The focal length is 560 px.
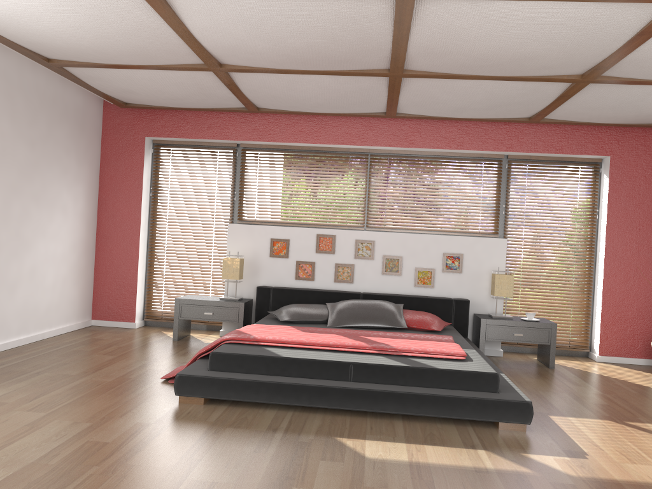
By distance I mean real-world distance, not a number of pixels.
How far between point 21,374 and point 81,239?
7.18 ft

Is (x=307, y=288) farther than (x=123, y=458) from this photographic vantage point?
Yes

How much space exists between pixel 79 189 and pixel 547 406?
15.8 ft

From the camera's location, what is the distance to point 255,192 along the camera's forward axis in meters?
6.24

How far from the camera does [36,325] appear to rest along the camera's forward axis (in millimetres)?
5210

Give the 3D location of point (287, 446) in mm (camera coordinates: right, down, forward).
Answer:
(-199, 1041, 2915)

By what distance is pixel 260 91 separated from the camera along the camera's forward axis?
4942mm

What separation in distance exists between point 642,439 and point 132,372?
11.4 feet

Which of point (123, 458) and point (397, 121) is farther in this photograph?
point (397, 121)

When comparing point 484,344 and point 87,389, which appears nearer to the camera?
point 87,389

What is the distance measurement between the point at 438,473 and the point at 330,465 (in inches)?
20.1

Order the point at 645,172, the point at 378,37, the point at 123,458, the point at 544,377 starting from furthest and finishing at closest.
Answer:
the point at 645,172
the point at 544,377
the point at 378,37
the point at 123,458

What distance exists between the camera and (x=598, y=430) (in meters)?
3.47

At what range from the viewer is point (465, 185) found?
606 cm

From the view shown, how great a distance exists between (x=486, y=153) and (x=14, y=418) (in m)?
4.86

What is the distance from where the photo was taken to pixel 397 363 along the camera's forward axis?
364 centimetres

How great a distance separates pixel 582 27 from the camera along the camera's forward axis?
10.4 feet

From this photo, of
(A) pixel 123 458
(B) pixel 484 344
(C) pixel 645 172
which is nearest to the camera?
(A) pixel 123 458

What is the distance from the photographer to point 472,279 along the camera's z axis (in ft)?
19.0

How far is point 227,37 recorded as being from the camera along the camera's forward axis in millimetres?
3637

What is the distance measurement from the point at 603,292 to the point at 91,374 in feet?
15.9

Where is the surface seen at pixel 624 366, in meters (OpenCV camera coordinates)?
(2.96, 1.21, 5.59)

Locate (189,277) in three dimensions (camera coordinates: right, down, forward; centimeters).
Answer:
(-153, 37, 633)
